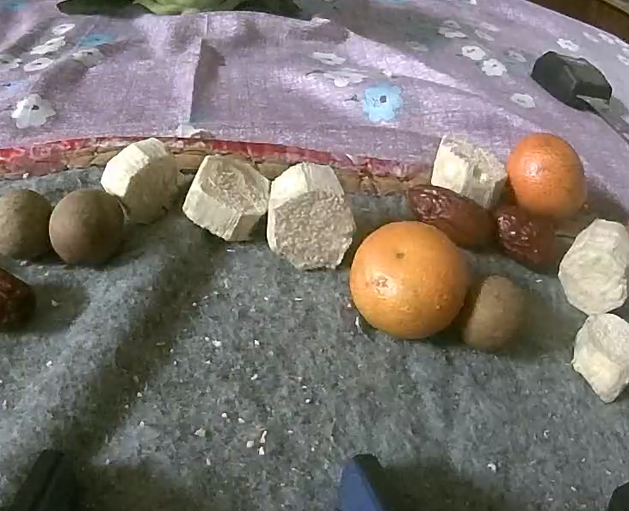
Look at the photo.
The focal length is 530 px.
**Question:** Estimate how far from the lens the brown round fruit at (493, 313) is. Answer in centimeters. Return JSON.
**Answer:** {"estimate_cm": 14.5}

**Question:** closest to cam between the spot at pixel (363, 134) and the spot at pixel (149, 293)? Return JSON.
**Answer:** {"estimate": "spot at pixel (149, 293)"}

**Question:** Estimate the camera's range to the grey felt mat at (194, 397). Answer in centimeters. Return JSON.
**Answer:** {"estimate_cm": 12.8}

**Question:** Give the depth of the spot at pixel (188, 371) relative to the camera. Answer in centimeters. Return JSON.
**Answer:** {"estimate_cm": 13.4}

